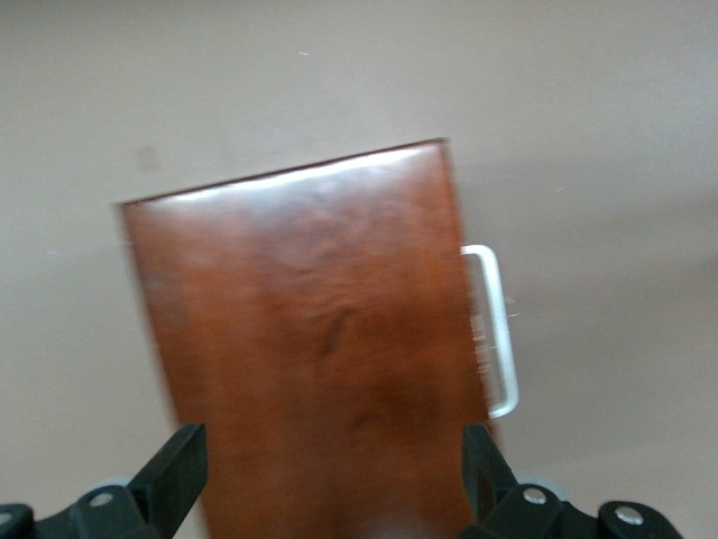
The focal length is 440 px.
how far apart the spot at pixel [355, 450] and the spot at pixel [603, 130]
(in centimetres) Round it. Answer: 48 centimetres
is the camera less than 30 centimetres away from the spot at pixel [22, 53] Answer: no
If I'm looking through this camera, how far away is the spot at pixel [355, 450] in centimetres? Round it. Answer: 36 centimetres
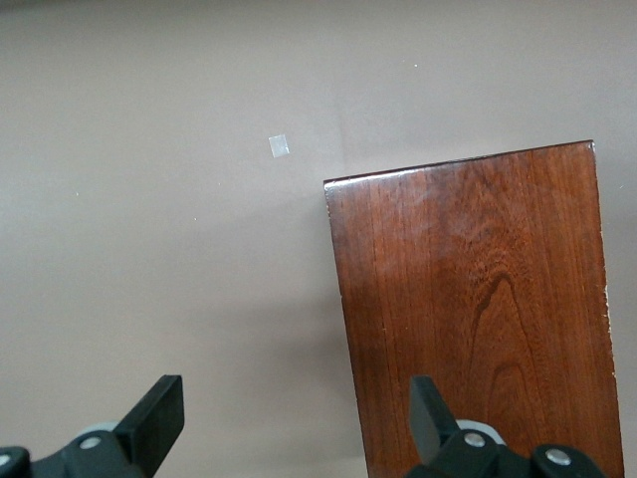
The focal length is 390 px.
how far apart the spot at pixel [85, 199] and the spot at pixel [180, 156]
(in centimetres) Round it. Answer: 16 centimetres
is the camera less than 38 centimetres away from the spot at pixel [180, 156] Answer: no
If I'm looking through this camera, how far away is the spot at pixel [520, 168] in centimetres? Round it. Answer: 36 centimetres
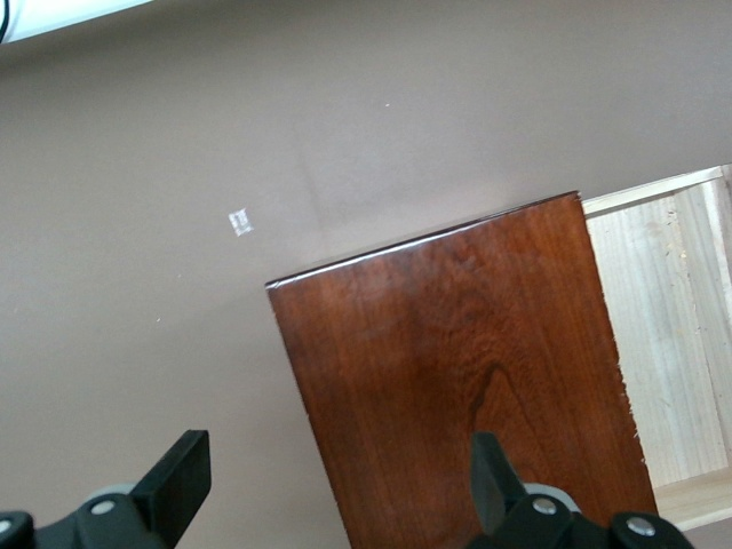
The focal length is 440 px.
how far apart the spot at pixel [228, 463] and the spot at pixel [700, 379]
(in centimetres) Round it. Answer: 56 centimetres
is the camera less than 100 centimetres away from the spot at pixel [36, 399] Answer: yes
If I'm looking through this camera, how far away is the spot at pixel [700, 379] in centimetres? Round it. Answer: 45 centimetres
